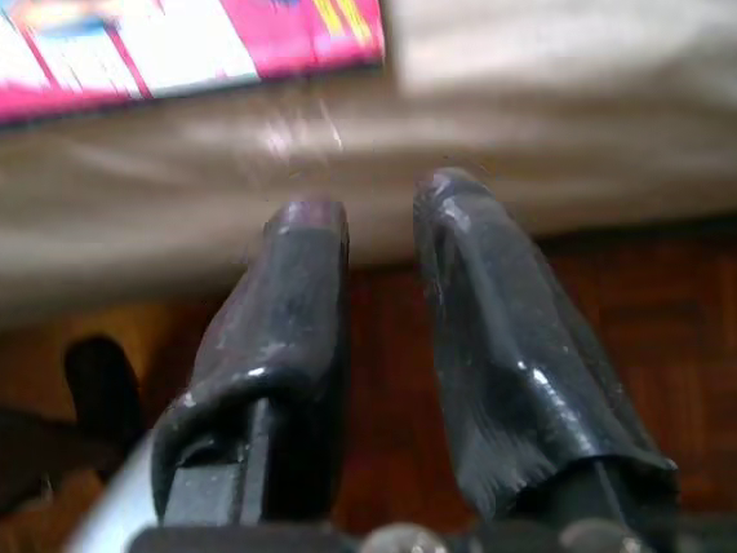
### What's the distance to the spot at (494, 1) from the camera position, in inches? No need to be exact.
8 inches

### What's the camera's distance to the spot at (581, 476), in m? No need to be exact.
0.07 metres

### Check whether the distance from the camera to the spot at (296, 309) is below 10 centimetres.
yes

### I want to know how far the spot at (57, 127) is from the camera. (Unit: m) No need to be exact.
0.21 metres

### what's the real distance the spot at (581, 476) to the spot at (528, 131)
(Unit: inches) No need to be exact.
7 inches

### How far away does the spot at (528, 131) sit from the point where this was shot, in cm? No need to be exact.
21 centimetres

